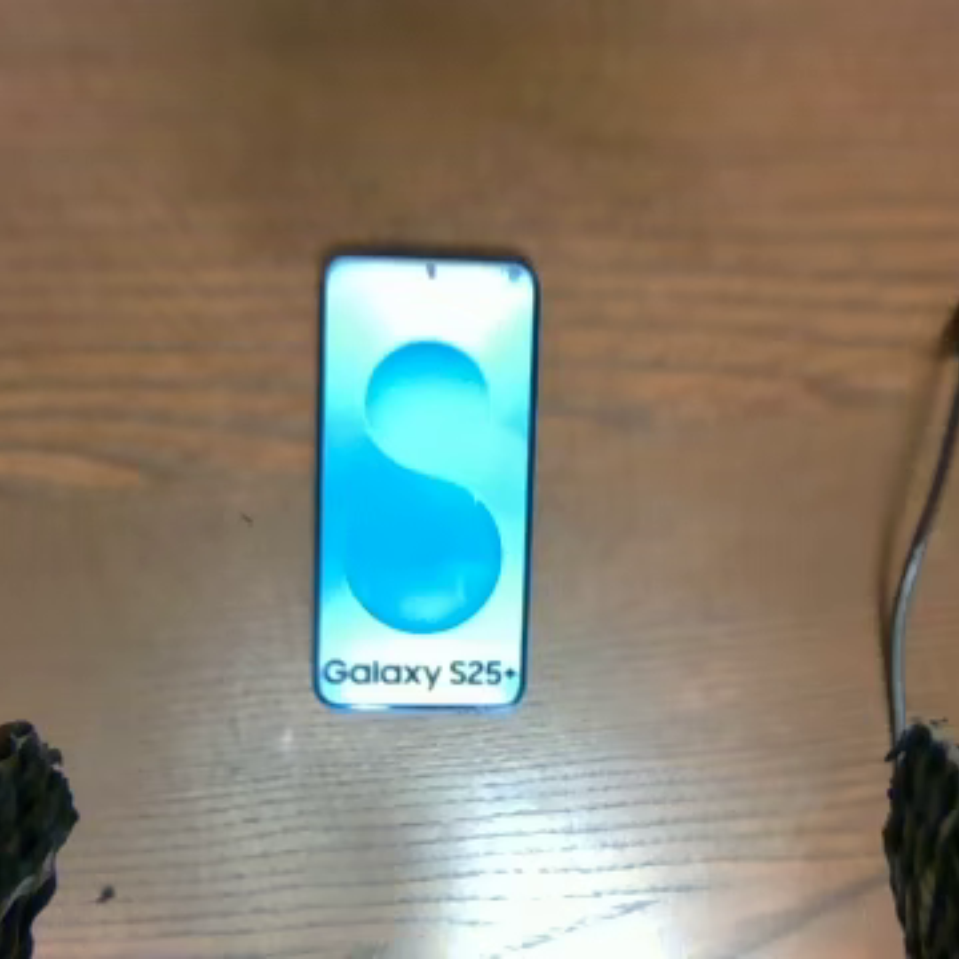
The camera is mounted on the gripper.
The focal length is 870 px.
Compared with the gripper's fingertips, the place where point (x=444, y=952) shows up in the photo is lower.
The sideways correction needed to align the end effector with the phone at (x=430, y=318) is 2 cm left.
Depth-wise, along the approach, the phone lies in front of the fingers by 22 cm.
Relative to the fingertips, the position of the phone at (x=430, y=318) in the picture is higher.
